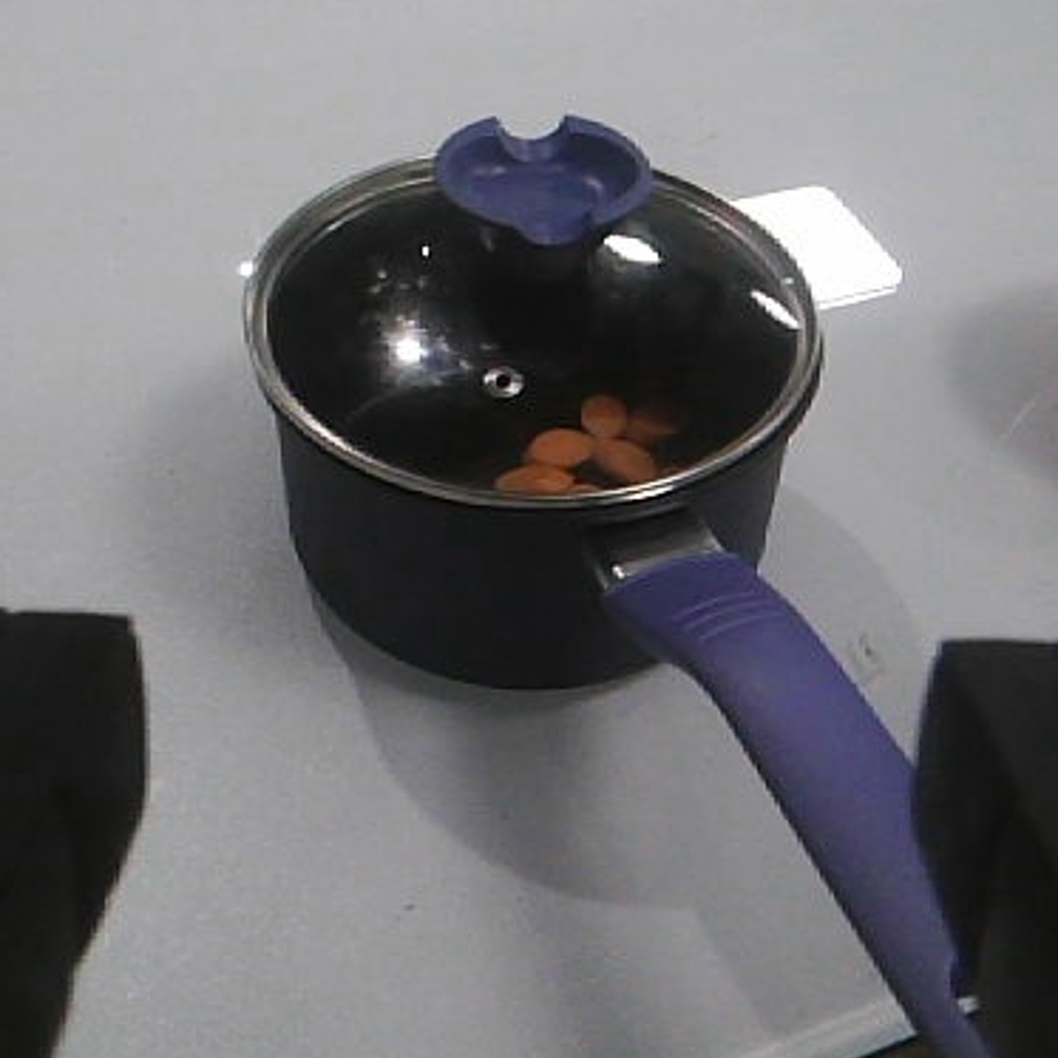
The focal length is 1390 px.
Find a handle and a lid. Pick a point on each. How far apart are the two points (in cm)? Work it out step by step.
Handle: pixel (702, 611), depth ≈ 32.7 cm
Lid: pixel (577, 387), depth ≈ 44.4 cm
Difference across the image ≈ 5.9 cm
Depth difference = 44.4 - 32.7 = 11.7 cm
Straight-line distance = sqrt(difference across the image^2 + depth difference^2) = sqrt(5.9^2 + 11.7^2) = 13.1 cm
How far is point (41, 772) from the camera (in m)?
0.088
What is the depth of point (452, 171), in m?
0.381
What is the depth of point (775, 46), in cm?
74.0
